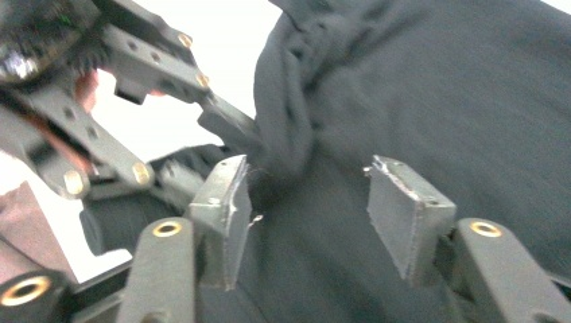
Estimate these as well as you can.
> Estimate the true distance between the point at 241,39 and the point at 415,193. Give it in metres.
0.21 m
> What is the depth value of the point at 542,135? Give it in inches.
7 in
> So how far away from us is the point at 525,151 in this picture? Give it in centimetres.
18 cm
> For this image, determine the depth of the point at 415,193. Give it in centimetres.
7 cm
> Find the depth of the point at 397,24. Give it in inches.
9 in
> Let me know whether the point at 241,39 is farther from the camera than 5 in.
Yep
